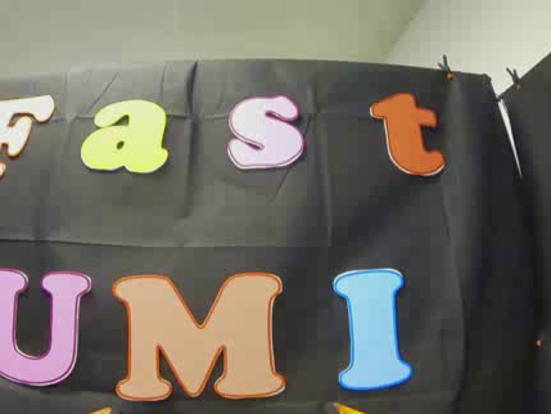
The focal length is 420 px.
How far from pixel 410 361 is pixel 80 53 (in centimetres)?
270.6

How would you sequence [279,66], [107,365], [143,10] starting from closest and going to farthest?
[107,365]
[279,66]
[143,10]

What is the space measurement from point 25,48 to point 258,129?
7.143 feet

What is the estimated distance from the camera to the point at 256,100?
3.709 ft

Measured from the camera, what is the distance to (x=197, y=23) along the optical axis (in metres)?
2.369

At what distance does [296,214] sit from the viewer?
3.151ft

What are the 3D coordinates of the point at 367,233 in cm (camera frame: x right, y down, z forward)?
(21.4, 6.3, 95.7)

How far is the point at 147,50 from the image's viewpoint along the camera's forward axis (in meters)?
2.518

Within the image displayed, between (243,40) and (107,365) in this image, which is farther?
(243,40)

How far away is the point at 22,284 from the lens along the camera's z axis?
0.811 meters

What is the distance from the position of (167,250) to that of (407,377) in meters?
0.603

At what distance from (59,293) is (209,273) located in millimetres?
337

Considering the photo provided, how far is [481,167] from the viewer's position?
1065 mm

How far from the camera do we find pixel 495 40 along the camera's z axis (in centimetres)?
162.3

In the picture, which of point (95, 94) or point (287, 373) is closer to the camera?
point (287, 373)

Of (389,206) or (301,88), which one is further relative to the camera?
(301,88)

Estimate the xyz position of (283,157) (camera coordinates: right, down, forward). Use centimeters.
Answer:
(2.2, -14.0, 104.0)

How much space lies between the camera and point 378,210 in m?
0.985

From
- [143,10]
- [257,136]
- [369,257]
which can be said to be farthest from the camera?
[143,10]

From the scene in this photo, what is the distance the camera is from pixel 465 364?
815mm

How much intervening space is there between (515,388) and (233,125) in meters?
1.021

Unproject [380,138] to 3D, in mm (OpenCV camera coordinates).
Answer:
(281, -211, 1093)

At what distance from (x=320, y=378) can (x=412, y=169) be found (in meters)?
0.624
